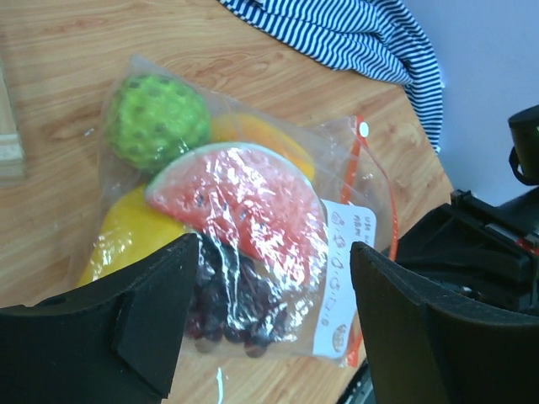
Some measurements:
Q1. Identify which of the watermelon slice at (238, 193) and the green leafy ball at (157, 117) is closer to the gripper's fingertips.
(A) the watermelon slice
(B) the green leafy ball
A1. (A) the watermelon slice

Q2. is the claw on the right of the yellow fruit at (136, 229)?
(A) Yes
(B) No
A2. (A) Yes

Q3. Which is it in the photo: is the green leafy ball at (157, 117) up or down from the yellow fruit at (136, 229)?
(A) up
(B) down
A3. (A) up

